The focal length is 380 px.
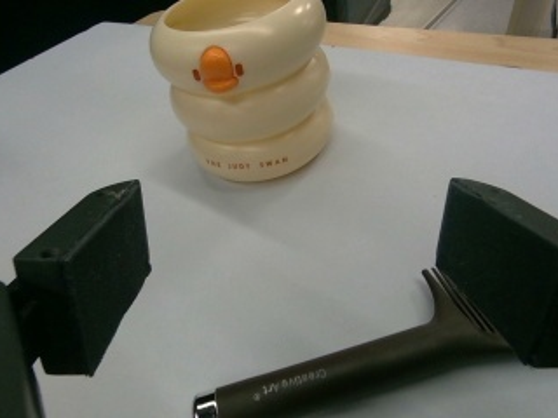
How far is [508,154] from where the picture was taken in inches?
9.23

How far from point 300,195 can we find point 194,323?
99mm

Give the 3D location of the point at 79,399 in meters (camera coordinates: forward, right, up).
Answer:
(0.169, -0.091, -0.087)

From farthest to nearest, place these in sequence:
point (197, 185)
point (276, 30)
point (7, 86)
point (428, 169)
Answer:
point (7, 86) → point (197, 185) → point (428, 169) → point (276, 30)

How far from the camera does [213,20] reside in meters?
0.234

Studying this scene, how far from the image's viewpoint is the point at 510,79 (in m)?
0.289

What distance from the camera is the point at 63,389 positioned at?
0.173m

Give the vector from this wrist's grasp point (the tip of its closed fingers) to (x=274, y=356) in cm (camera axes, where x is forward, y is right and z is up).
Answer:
(5.7, -0.7, -5.9)

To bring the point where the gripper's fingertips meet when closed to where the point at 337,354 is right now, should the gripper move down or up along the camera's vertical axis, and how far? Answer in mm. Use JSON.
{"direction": "down", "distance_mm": 51}

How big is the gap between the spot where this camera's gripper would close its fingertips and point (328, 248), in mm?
98

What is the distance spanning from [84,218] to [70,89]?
1.342 feet

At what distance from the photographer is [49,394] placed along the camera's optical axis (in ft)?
0.567

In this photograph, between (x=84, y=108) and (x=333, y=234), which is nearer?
(x=333, y=234)

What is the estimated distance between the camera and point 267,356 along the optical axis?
0.170 meters

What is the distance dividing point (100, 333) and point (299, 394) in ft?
0.296

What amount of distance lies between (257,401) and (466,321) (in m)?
0.090

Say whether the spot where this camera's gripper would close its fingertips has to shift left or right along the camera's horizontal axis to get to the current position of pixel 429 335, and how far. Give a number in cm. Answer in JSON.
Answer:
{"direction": "right", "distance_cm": 5.5}

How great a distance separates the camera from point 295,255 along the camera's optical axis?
20.7 cm

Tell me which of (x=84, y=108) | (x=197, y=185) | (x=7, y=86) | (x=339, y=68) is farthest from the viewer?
(x=7, y=86)

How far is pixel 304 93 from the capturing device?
21.6 centimetres

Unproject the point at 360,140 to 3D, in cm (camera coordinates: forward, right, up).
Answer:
(26.7, 5.6, 4.8)

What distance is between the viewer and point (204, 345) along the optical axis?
178 mm

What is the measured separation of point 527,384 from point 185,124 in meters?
0.213

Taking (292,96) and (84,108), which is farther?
(84,108)

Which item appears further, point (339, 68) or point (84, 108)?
point (84, 108)

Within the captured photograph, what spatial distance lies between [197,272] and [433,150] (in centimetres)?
16.6

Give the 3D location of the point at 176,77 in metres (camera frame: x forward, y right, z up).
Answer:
(0.200, -0.055, 0.070)
